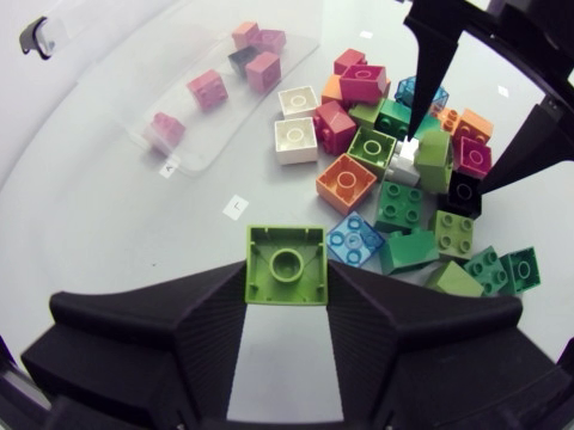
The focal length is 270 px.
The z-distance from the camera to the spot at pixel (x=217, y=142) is two hundred twenty-six millimetres.
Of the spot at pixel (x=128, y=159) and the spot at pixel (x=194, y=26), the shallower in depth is the spot at pixel (x=194, y=26).
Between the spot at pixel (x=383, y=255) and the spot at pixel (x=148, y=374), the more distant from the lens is the spot at pixel (x=383, y=255).
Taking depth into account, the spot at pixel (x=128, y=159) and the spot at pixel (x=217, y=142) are one hundred thirteen millimetres apart.
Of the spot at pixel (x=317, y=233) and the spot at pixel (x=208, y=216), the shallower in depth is the spot at pixel (x=317, y=233).
